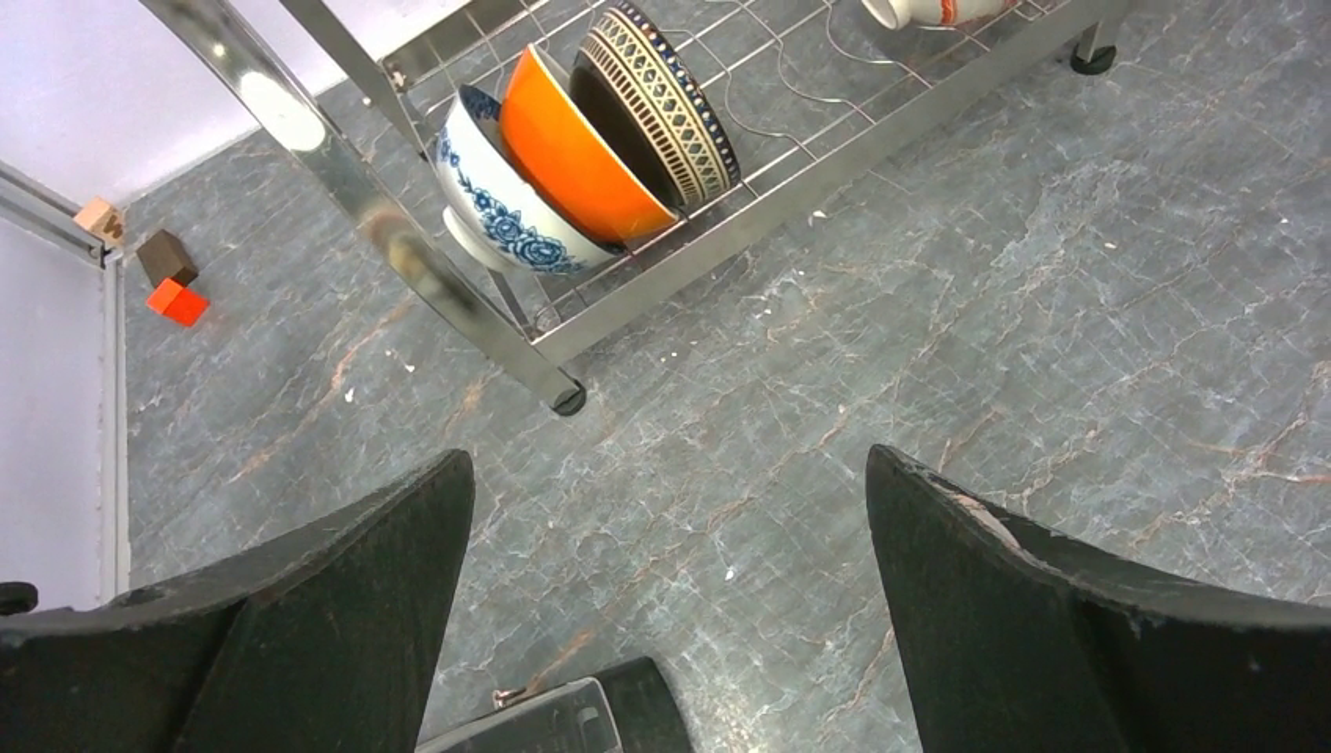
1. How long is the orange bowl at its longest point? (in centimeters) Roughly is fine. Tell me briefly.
Looks like 9 cm.
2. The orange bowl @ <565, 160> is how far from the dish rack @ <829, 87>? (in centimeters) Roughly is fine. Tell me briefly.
Straight line: 22 cm.
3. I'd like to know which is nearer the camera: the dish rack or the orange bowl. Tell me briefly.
The orange bowl, I think.
